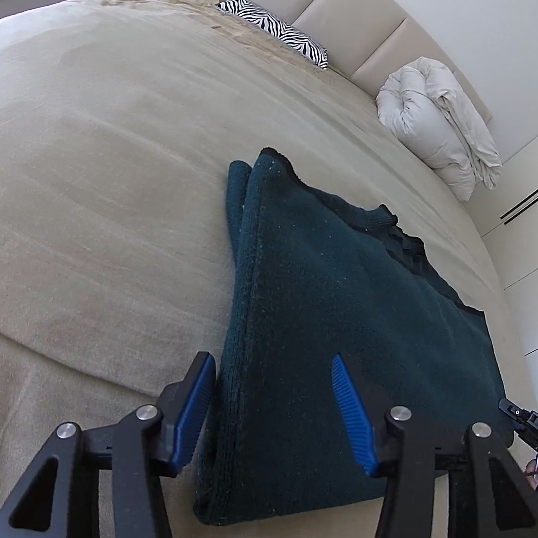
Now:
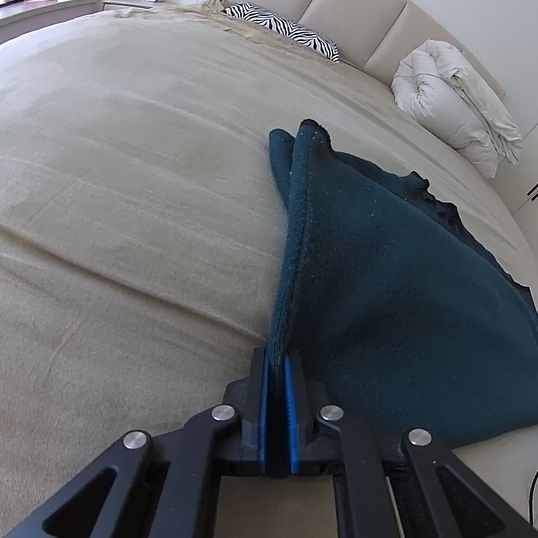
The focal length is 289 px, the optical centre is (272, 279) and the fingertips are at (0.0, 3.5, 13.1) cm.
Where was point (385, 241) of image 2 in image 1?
[337, 277]
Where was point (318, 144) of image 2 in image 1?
[274, 175]
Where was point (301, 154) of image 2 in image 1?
[255, 186]
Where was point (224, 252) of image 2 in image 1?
[161, 321]
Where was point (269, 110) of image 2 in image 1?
[238, 131]
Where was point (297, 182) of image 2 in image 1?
[249, 217]
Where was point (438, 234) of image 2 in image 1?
[395, 272]
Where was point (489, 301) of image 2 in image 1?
[442, 337]
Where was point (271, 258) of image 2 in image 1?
[211, 324]
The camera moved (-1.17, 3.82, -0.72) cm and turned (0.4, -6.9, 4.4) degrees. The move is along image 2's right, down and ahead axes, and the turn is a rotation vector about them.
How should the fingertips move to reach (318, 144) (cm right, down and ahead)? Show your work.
Same point in image 1: (274, 175)
Lens distortion: too large to triangulate
Estimated depth ≈ 23.5 cm
Right of the camera ≈ 4.0 cm
Down from the camera ≈ -12.0 cm
Offset = (right, down, depth) - fingertips = (4.0, -12.0, 23.5) - (0.0, 3.5, 13.1) = (4.0, -15.5, 10.4) cm
Is that point where the fingertips would close? no
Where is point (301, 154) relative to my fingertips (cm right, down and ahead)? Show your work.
Same point in image 1: (255, 186)
Lens distortion: too large to triangulate
Estimated depth ≈ 21.1 cm
Right of the camera ≈ 2.3 cm
Down from the camera ≈ -9.8 cm
Offset = (right, down, depth) - fingertips = (2.3, -9.8, 21.1) - (0.0, 3.5, 13.1) = (2.3, -13.3, 8.0) cm
Is that point where the fingertips would close? no
